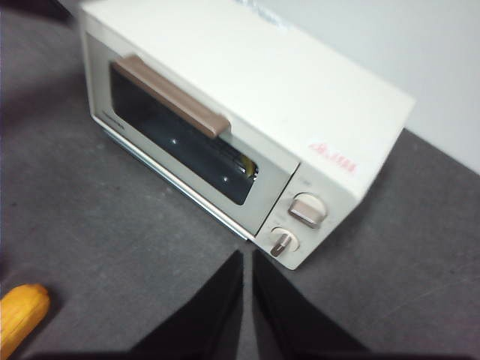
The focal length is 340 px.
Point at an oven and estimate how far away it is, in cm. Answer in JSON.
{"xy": [247, 90], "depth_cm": 34.6}
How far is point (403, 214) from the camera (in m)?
0.588
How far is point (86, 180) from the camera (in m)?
0.464
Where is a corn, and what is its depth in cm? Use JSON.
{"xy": [18, 314], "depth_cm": 31.9}
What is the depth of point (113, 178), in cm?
47.7
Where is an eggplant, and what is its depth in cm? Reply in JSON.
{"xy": [245, 169], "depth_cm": 37.3}
